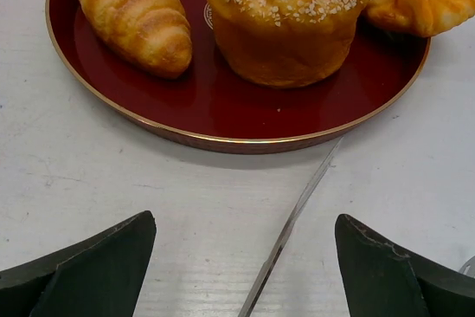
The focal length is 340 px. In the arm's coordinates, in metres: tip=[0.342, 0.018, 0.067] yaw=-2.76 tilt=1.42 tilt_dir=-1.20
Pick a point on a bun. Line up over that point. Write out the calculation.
Bun: pixel (285, 25)
Where the gripper would land: (239, 259)
Gap right in the image ≈ 0.019 m
Gap up in the image ≈ 0.112 m
Image right, in the arm's axes = (cos(yaw), sin(yaw)) = (cos(-2.76), sin(-2.76)) = (-0.928, -0.372)
Image up, in the arm's axes = (-sin(yaw), cos(yaw)) = (0.372, -0.928)
Move = gap right × image right + gap up × image up = 0.019 × (-0.928, -0.372) + 0.112 × (0.372, -0.928) = (0.024, -0.111) m
Target = tip + move = (0.342, 0.018) + (0.024, -0.111) = (0.366, -0.093) m
Length of the move = √(0.024² + (-0.111)²) = 0.114 m
Lined up already (within 0.02 m)? 0.114 ≥ 0.02, so no
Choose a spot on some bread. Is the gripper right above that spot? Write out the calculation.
Bread: pixel (132, 9)
Where the gripper would land: (239, 259)
Gap right in the image ≈ -0.079 m
Gap up in the image ≈ 0.155 m
Image right, in the arm's axes = (cos(yaw), sin(yaw)) = (cos(-2.76), sin(-2.76)) = (-0.928, -0.372)
Image up, in the arm's axes = (-sin(yaw), cos(yaw)) = (0.372, -0.928)
Move = gap right × image right + gap up × image up = -0.079 × (-0.928, -0.372) + 0.155 × (0.372, -0.928) = (0.131, -0.114) m
Target = tip + move = (0.342, 0.018) + (0.131, -0.114) = (0.473, -0.096) m
Length of the move = √(0.131² + (-0.114)²) = 0.174 m
Lined up (within 0.02 m)? 0.174 ≥ 0.02, so no
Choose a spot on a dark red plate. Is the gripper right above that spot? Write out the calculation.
Dark red plate: pixel (211, 110)
Where the gripper would land: (239, 259)
Gap right in the image ≈ -0.024 m
Gap up in the image ≈ 0.104 m
Image right, in the arm's axes = (cos(yaw), sin(yaw)) = (cos(-2.76), sin(-2.76)) = (-0.928, -0.372)
Image up, in the arm's axes = (-sin(yaw), cos(yaw)) = (0.372, -0.928)
Move = gap right × image right + gap up × image up = -0.024 × (-0.928, -0.372) + 0.104 × (0.372, -0.928) = (0.061, -0.088) m
Target = tip + move = (0.342, 0.018) + (0.061, -0.088) = (0.403, -0.070) m
Length of the move = √(0.061² + (-0.088)²) = 0.107 m
Lined up (within 0.02 m)? 0.107 ≥ 0.02, so no
